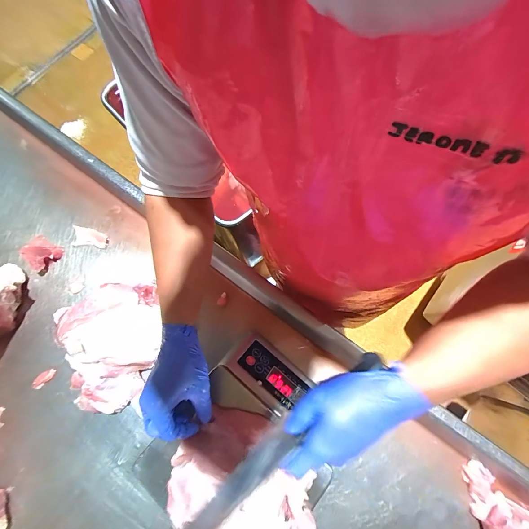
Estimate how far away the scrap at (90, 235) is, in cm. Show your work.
Edges: (74, 235), (109, 238)
Physical size ≈ 7.5 cm
Size in the image = √((109 - 74)² + (238 - 235)²) = 35 px
Focal length ≈ 270 px
Distance = focal length × physical size / size in the image = 270 × 7.5 / 35 = 57.9 cm
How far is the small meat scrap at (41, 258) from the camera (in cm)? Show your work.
Edges: (31, 270), (57, 245)
Physical size ≈ 7.4 cm
Size in the image = √((57 - 31)² + (270 - 245)²) = 36 px
Distance = focal length × physical size / size in the image = 270 × 7.4 / 36 = 55.5 cm
